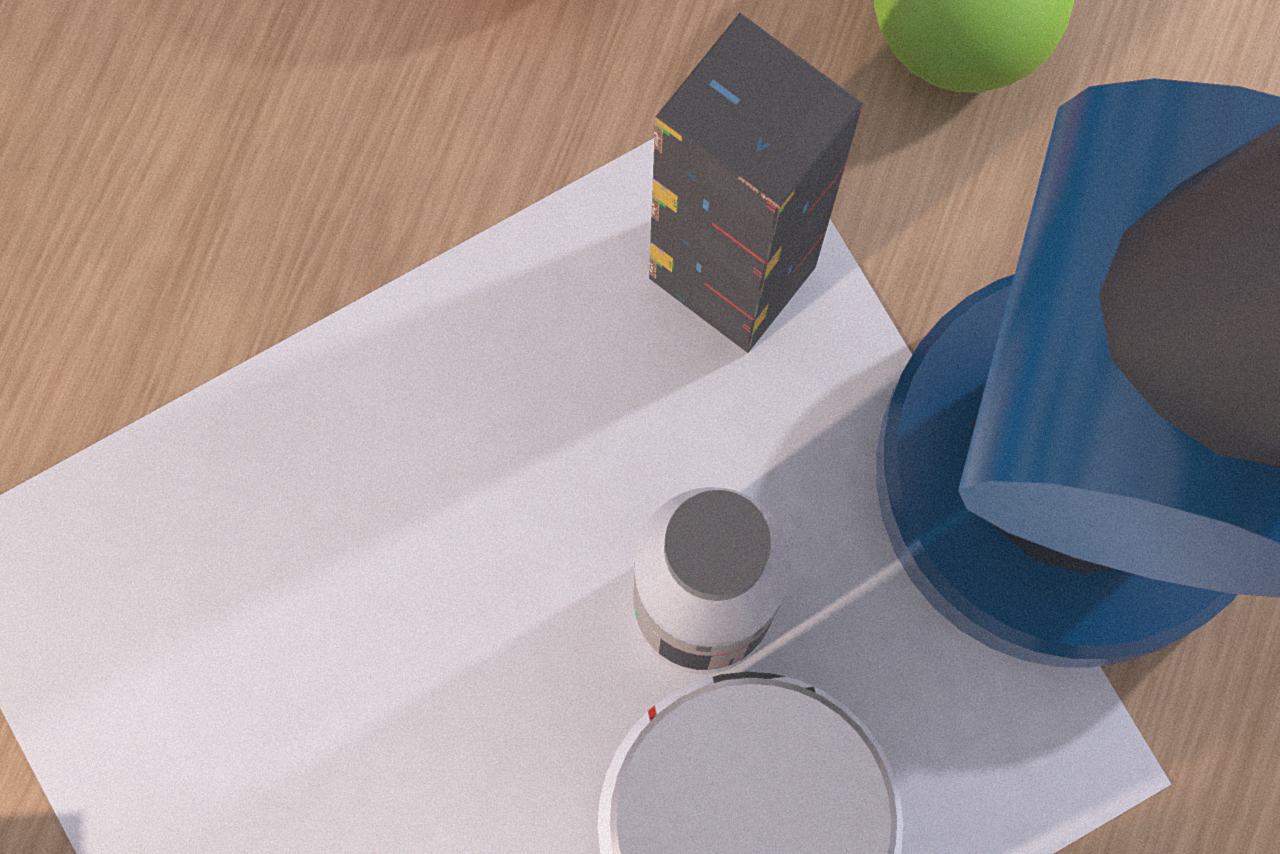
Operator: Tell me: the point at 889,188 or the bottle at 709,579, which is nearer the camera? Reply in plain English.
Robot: Between the bottle at 709,579 and the point at 889,188, the nearer to the camera turns out to be the bottle at 709,579.
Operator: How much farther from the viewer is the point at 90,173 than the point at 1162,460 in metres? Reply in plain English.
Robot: The front-to-back separation from the point at 1162,460 back to the point at 90,173 is 0.269m.
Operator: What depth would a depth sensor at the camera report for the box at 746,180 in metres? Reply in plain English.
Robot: In this image, the depth of the box at 746,180 is roughly 0.716m.
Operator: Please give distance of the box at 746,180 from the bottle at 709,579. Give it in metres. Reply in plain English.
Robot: The real-world distance between the box at 746,180 and the bottle at 709,579 is approximately 0.112m.
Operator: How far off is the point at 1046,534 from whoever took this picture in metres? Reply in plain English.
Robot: The point at 1046,534 lies at roughly 0.711m from the camera.
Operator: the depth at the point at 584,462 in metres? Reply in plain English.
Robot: Looking through the camera, the point at 584,462 is about 0.887m away.
